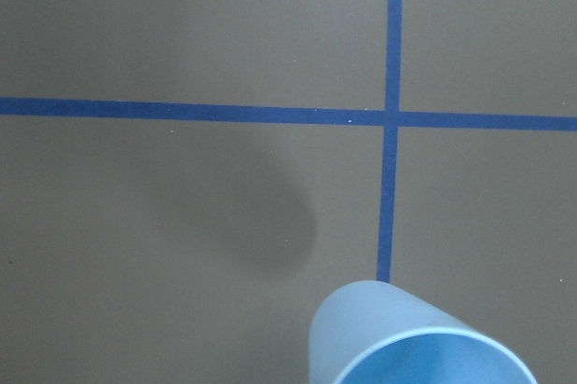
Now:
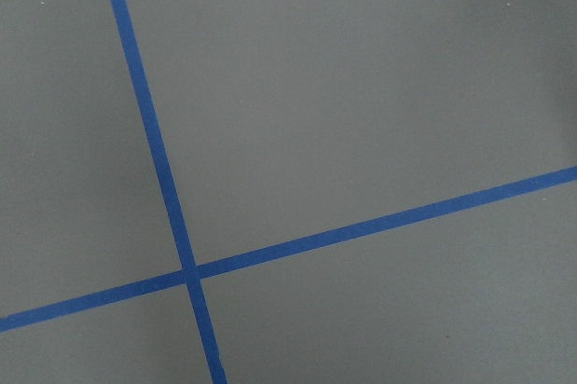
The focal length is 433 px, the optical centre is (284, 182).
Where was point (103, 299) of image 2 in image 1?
out of view
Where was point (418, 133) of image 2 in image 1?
[33, 8]
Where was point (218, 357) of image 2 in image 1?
out of view
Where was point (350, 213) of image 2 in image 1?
out of view
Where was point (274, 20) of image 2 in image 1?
out of view
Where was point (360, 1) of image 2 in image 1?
out of view
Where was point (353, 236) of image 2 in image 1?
out of view
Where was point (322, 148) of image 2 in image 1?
out of view
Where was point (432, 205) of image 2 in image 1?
[32, 101]
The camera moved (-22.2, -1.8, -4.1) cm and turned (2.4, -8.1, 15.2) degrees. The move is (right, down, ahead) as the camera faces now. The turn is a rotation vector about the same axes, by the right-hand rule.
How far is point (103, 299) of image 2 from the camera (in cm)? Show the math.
In image 1: out of view, so can't triangulate
Depth by eye ≈ 30.4 cm
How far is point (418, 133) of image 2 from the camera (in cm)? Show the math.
In image 1: (33, 8)
Lens distortion: small
With the camera's turn undone = (33, 8) rotated by (-2.4, 8.1, -15.2) degrees = (80, 98)
Parallax in x = 80 - 418 = -338 px
Pixels from centre = 80 - 284 = -204 px
Depth = (focal length × move right - pixels from centre × move ahead) / parallax = (433 × (-22.2) - (-204) × (-4.1)) / (-338) = (-9612.6 - 836.4) / (-338) = -10449 / (-338) = 30.9 cm
